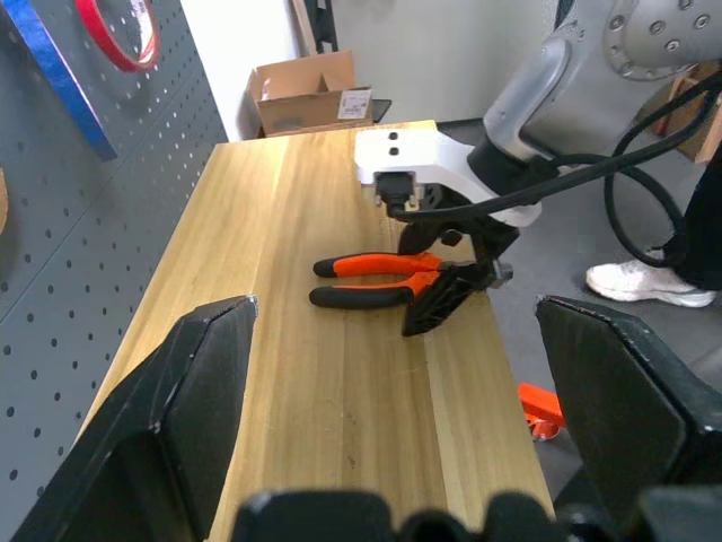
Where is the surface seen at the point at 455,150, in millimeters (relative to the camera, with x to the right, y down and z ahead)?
(57, -74, 267)

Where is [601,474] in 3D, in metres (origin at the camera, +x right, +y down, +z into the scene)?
(0.043, 0.036, 0.078)

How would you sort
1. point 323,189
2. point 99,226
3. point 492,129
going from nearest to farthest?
point 492,129 < point 99,226 < point 323,189

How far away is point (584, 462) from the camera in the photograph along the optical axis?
84 mm

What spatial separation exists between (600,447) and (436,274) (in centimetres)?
25.2

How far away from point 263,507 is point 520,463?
0.243 metres

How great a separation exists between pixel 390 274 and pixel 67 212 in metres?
0.237

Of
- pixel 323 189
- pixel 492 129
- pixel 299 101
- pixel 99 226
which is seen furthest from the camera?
pixel 299 101

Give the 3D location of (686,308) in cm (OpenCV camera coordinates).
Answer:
(83.7, 9.1, 112.1)

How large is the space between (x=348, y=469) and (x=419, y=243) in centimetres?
16.7

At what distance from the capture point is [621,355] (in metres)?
0.073

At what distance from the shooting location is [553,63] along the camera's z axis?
22.3cm

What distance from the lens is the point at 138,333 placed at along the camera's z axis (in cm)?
35.8

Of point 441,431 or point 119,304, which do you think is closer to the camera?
point 441,431

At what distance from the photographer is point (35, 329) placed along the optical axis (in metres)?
0.271

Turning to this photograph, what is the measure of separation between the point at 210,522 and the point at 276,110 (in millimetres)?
1128

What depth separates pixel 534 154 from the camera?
9.76 inches

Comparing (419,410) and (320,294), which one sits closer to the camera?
(419,410)

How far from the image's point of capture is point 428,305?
312 mm

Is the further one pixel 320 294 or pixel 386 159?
pixel 320 294

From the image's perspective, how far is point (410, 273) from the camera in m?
0.349

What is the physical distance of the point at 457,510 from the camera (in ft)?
0.772

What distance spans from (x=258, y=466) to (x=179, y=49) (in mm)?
453
